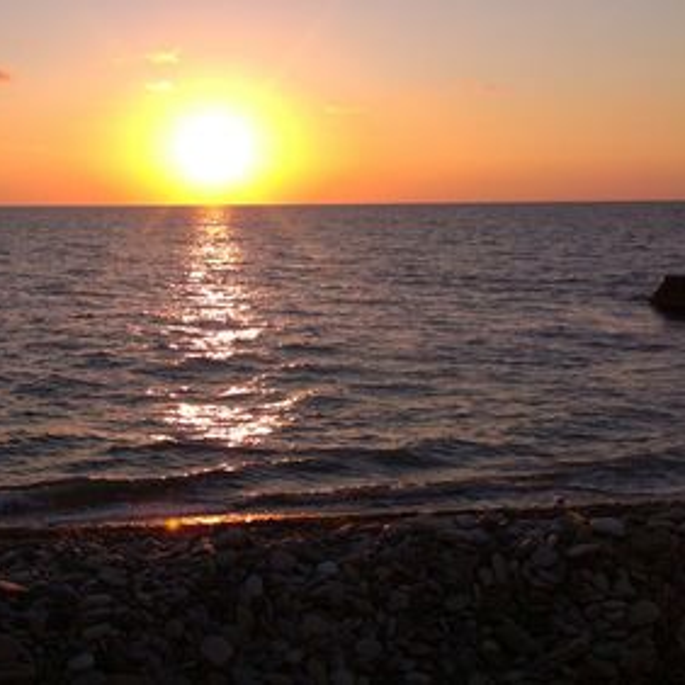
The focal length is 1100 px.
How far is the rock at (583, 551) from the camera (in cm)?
892.2
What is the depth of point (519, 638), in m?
8.16
